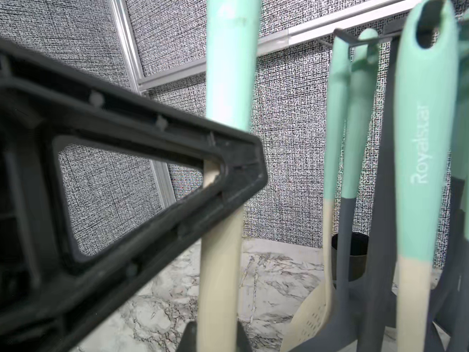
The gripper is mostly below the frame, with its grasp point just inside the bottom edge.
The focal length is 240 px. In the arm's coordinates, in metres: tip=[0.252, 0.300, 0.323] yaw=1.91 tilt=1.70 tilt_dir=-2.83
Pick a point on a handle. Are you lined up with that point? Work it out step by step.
Handle: at (365, 63)
Going straight down, the gripper lands at: (216, 337)
Gap right in the image ≈ 0.107 m
Gap up in the image ≈ 0.085 m
Image right, in the arm's axes = (cos(yaw), sin(yaw)) = (cos(1.91), sin(1.91)) = (-0.333, 0.943)
Image up, in the arm's axes = (-sin(yaw), cos(yaw)) = (-0.943, -0.333)
Move = gap right × image right + gap up × image up = 0.107 × (-0.333, 0.943) + 0.085 × (-0.943, -0.333) = (-0.116, 0.073) m
Target = tip + move = (0.252, 0.300) + (-0.116, 0.073) = (0.136, 0.373) m
Distance to move = √((-0.116)² + 0.073²) = 0.137 m
Lined up (within 0.02 m)? 0.137 ≥ 0.02, so no
